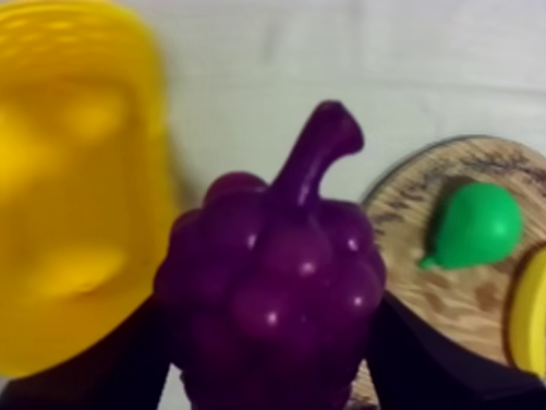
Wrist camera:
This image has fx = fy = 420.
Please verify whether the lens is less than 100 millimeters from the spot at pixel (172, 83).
No.
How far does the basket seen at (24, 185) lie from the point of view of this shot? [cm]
31.0 centimeters, roughly.
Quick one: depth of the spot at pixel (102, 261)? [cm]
Roughly 32.4 centimeters.
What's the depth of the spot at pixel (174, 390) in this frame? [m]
Approximately 0.344 meters.
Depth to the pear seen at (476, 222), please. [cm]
Around 30.3 centimeters.
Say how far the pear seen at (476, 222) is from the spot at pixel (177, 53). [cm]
Close to 27.4 centimeters.
